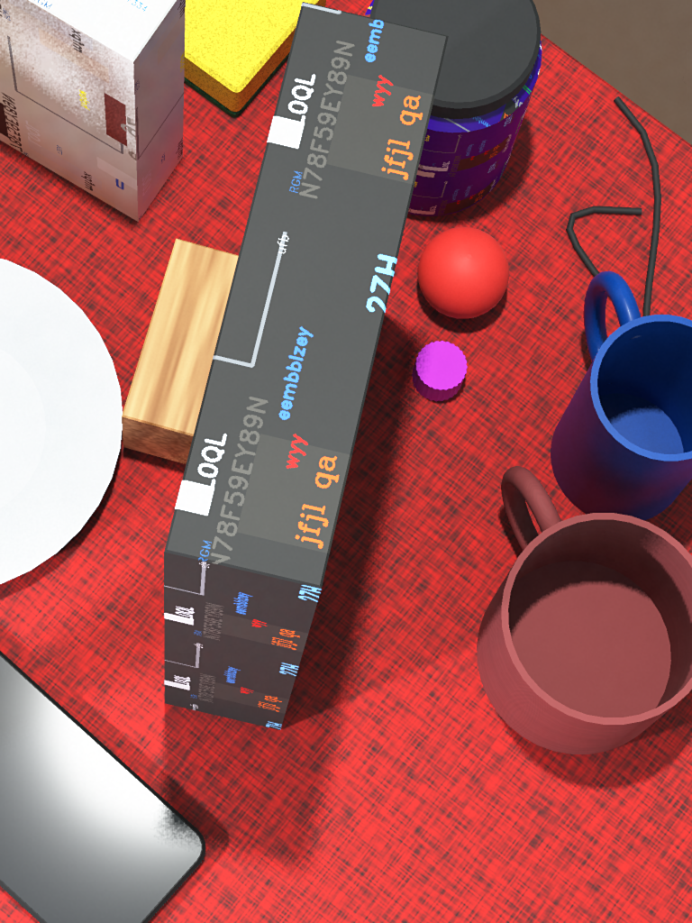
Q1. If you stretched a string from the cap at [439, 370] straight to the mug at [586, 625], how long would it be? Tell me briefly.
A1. Somewhere around 13.5 cm.

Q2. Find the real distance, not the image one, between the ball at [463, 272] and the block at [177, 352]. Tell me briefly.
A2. Roughly 13.7 cm.

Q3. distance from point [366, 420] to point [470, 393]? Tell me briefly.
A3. Around 5.1 cm, point to point.

